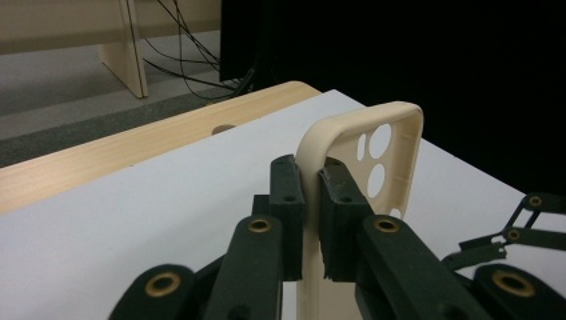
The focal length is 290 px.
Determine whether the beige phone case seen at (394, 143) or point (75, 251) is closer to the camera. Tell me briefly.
Looks like the beige phone case seen at (394, 143).

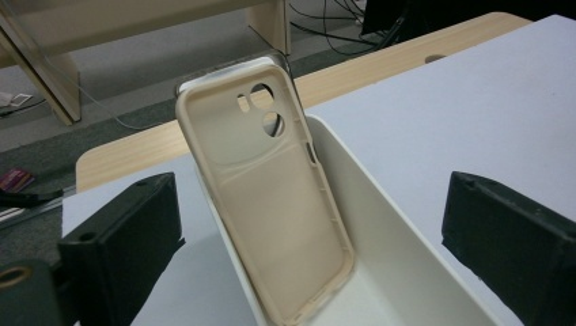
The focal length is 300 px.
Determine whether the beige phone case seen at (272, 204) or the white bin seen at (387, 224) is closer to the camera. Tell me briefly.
Looks like the white bin.

